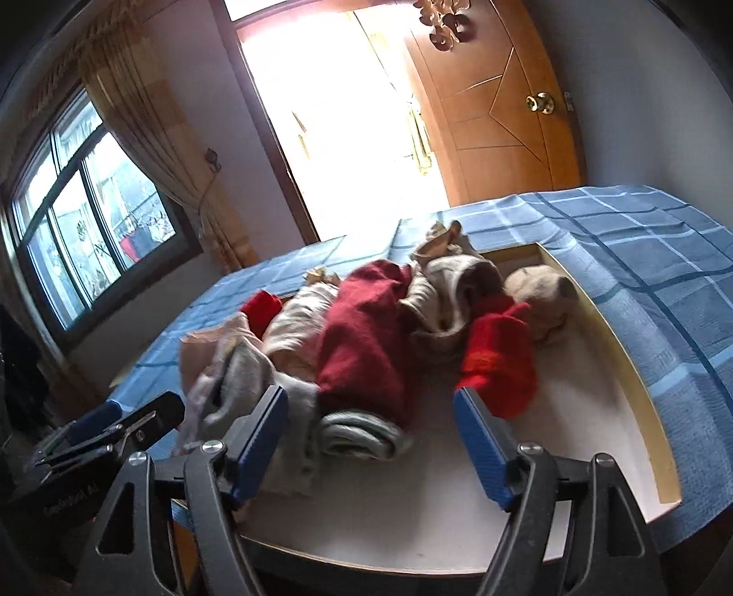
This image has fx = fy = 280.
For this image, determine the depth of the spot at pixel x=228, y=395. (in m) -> 0.133m.
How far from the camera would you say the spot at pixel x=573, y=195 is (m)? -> 0.356m.
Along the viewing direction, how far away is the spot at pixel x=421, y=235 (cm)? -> 39.6cm.
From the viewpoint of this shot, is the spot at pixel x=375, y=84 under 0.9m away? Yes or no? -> No.
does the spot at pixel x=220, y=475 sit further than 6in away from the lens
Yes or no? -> No.
